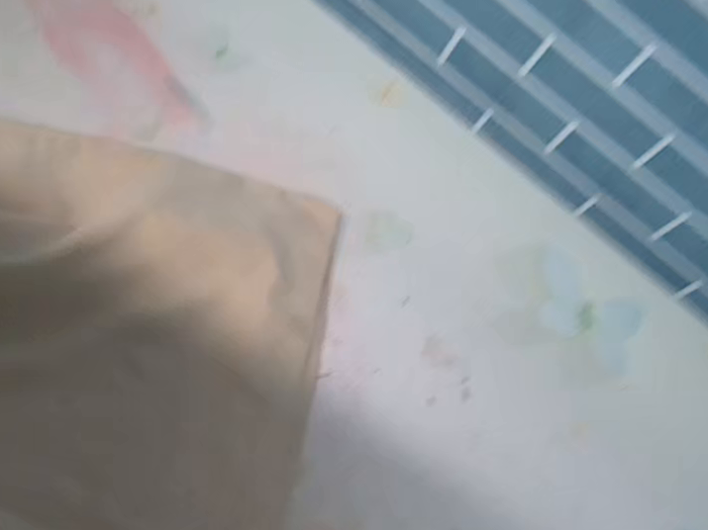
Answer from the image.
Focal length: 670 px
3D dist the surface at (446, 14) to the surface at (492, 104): 84 millimeters
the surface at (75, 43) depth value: 502 millimeters
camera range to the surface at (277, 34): 606 millimeters
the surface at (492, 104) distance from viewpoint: 656 millimeters
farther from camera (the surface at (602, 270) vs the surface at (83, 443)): the surface at (602, 270)
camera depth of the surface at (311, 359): 465 millimeters
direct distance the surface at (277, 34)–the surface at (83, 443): 378 millimeters
